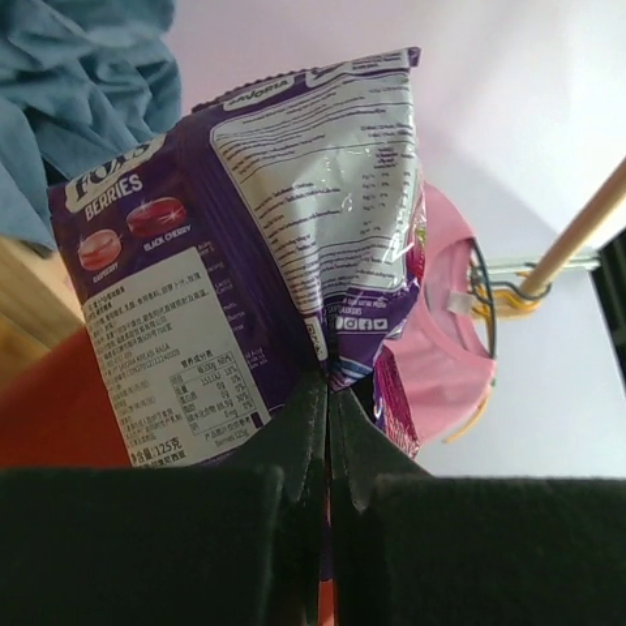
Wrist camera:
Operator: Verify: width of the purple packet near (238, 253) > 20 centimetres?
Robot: no
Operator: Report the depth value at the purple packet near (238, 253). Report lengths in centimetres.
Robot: 13.8 centimetres
